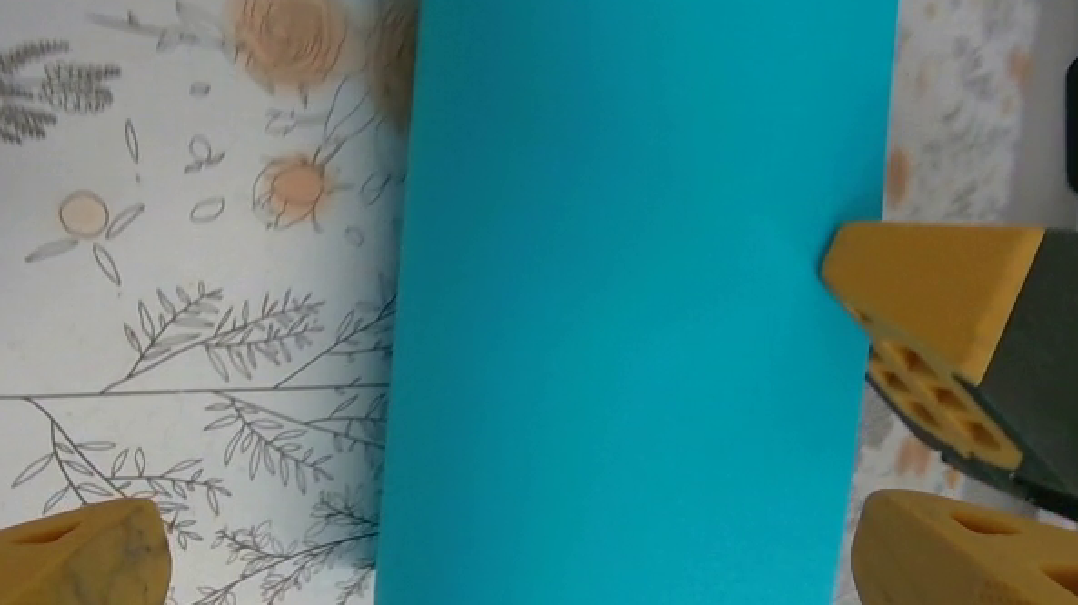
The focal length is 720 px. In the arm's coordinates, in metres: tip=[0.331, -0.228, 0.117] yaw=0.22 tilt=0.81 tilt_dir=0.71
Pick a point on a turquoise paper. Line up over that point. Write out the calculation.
Turquoise paper: pixel (660, 9)
Going straight down, the gripper lands at: (211, 385)
Error right in the image ~ 0.070 m
Error up in the image ~ 0.082 m
Image right, in the arm's axes = (cos(yaw), sin(yaw)) = (cos(0.22), sin(0.22)) = (0.976, 0.218)
Image up, in the arm's axes = (-sin(yaw), cos(yaw)) = (-0.218, 0.976)
Move = error right * image right + error up * image up = 0.070 * (0.976, 0.218) + 0.082 * (-0.218, 0.976) = (0.050, 0.095) m
Goal = tip + move = (0.331, -0.228) + (0.050, 0.095) = (0.381, -0.133) m
Length of the move = sqrt(0.050**2 + 0.095**2) = 0.107 m
Lined up to begin with (within 0.02 m)? 0.107 >= 0.02, so no
